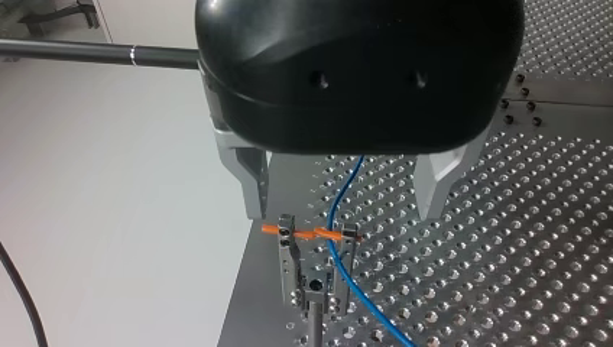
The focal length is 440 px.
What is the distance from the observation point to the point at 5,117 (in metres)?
1.514

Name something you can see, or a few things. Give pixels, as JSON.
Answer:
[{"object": "clip", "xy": [313, 239]}]

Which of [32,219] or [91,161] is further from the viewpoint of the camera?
[91,161]

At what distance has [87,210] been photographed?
47.68 inches

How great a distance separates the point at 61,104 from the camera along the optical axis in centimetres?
157.2

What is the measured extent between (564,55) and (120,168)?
1.177 meters

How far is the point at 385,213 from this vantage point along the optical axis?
40.0cm

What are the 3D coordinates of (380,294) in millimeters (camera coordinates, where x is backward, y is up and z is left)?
(-341, -83, -54)

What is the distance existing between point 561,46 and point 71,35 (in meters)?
1.969

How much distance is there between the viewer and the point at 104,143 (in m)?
1.411

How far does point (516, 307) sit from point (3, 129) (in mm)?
1666

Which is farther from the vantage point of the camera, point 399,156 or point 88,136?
point 88,136

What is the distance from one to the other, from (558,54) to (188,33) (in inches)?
59.90

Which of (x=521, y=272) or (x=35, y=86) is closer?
(x=521, y=272)

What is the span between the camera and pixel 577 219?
1.296 feet

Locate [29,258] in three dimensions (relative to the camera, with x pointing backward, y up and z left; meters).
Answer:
(-1.102, -0.177, 0.705)

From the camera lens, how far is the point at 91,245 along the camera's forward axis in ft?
3.690

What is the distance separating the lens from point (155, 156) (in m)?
1.364
